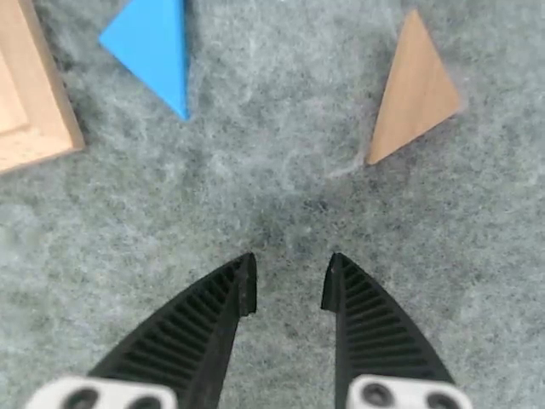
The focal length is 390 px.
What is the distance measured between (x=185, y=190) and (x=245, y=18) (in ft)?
0.193

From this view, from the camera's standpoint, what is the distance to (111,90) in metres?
0.124

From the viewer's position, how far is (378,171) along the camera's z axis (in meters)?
0.135

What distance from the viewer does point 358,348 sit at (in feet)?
0.288

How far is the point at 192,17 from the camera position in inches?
4.83

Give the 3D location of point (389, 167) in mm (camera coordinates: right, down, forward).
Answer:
(42, -12, 135)

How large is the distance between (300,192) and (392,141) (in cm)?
3.4

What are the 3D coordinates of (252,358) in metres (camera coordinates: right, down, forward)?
(-0.006, 0.057, 0.140)

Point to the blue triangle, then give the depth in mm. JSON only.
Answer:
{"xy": [154, 43], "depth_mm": 116}

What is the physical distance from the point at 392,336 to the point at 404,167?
6.5 cm

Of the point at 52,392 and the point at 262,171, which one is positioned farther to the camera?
the point at 262,171

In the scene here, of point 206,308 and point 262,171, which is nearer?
point 206,308

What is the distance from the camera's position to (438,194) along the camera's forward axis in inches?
5.43

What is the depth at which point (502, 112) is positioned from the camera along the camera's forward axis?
13.5 centimetres

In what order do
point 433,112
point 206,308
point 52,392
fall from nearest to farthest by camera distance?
point 52,392 → point 206,308 → point 433,112

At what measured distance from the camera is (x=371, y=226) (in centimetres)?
13.8

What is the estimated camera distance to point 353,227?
13.7cm

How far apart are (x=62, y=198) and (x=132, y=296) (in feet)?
0.131

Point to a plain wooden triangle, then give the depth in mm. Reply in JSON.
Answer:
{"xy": [413, 89], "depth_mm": 122}
